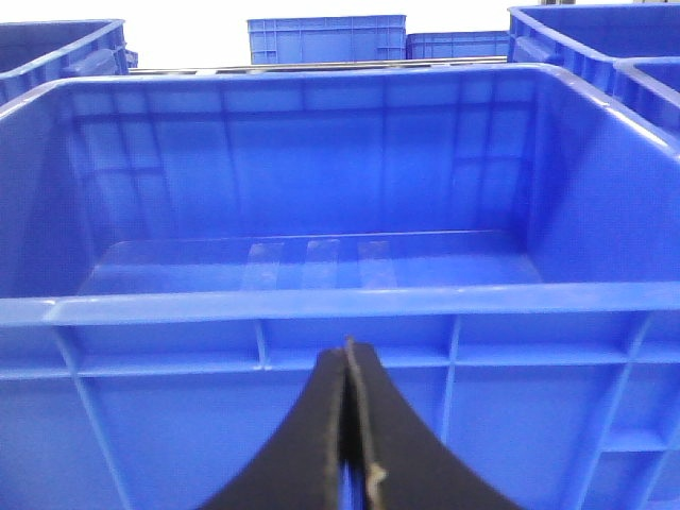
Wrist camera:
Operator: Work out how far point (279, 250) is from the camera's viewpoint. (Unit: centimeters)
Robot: It's about 49.8 centimeters away.
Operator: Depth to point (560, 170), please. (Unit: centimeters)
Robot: Approximately 40.5 centimeters.
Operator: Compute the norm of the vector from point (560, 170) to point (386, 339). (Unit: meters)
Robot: Approximately 0.284 meters.
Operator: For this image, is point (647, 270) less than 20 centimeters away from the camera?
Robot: Nope
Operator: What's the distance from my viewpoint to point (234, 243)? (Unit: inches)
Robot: 20.1 inches or so.
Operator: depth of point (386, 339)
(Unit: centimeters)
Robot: Looks like 18.4 centimeters.
